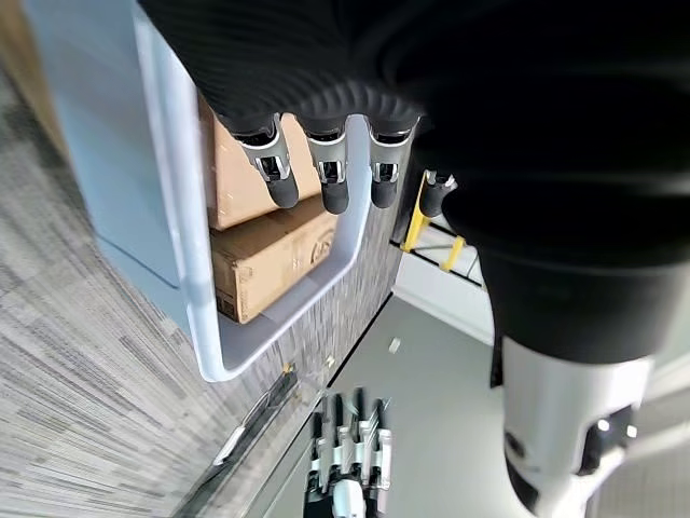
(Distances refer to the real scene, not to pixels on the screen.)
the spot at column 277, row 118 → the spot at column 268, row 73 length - 1.9 in.
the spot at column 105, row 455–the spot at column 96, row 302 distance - 20.9 in.
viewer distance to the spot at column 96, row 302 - 27.6 in.
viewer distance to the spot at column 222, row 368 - 16.5 in.
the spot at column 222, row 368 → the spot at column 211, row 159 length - 9.7 in.
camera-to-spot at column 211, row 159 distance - 13.6 in.
